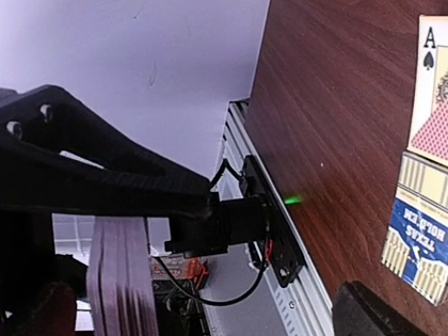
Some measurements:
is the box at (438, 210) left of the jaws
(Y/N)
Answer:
N.
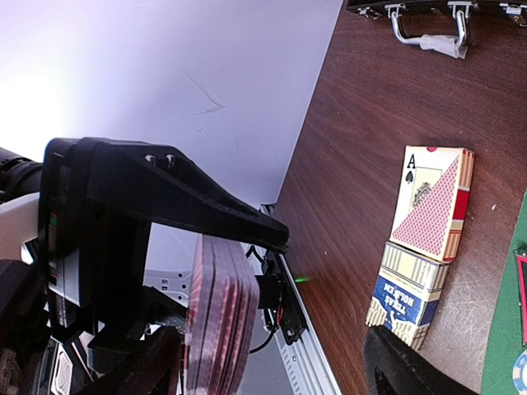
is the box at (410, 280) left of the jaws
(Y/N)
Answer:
N.
